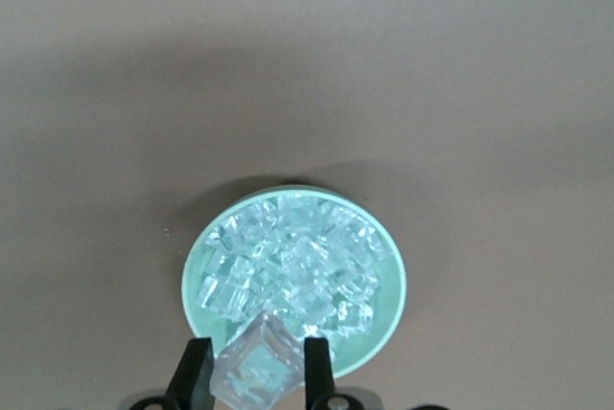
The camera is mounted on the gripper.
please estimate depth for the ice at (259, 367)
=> 16.5 centimeters.
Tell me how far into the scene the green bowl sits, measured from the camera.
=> 32.1 centimeters.
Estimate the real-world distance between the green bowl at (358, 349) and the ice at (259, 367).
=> 17.0 centimeters.
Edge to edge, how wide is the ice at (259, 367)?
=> 3.1 centimeters.
